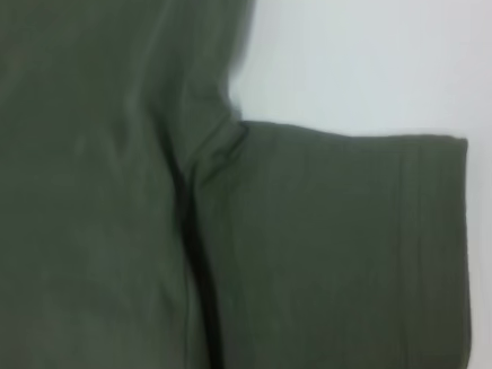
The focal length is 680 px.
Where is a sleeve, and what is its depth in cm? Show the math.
Pixel: (333, 233)
Endpoints: (215, 287), (468, 286)
Apparent size = √((468 - 215)² + (287 - 286)²) = 253 px
Real size ≈ 7.9 cm
Depth = focal length · real size / apparent size = 680 · 7.9 / 253 = 21.2 cm
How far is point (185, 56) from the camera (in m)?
0.27
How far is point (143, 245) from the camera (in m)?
0.25
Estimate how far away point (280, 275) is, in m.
0.23
